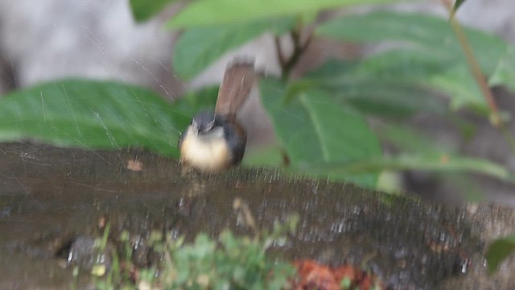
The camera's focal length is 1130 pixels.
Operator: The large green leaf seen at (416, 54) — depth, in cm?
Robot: 88.0 cm
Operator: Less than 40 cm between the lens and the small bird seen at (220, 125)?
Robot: no
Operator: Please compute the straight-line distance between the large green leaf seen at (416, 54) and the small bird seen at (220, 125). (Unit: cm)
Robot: 19.7 cm
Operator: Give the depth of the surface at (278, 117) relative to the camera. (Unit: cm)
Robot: 84.6 cm
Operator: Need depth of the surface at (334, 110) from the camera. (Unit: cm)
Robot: 87.1 cm
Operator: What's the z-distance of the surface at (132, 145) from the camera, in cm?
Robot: 79.0 cm
